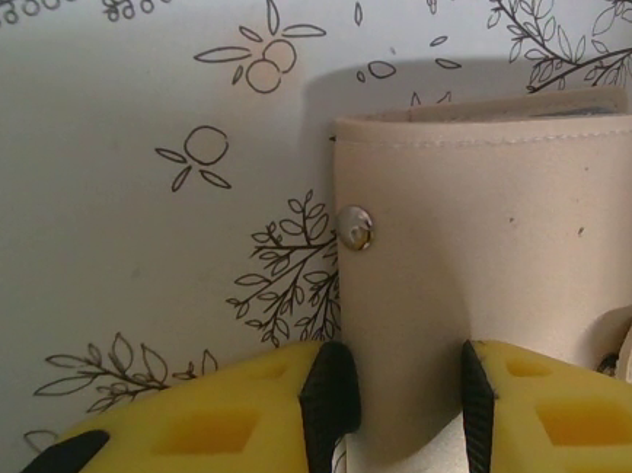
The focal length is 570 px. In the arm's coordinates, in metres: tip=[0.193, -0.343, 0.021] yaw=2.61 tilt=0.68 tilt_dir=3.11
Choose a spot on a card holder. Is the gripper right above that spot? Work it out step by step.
Card holder: at (527, 230)
Where the gripper would land: (397, 365)
Offset right in the image ≈ 0.020 m
Offset up in the image ≈ 0.022 m
Image right, in the arm's axes = (cos(yaw), sin(yaw)) = (cos(2.61), sin(2.61)) = (-0.862, 0.507)
Image up, in the arm's axes = (-sin(yaw), cos(yaw)) = (-0.507, -0.862)
Move = offset right × image right + offset up × image up = 0.020 × (-0.862, 0.507) + 0.022 × (-0.507, -0.862) = (-0.028, -0.009) m
Goal = tip + move = (0.193, -0.343) + (-0.028, -0.009) = (0.165, -0.352) m
Distance to move = √((-0.028)² + (-0.009)²) = 0.029 m
Lined up (within 0.02 m)? 0.029 ≥ 0.02, so no
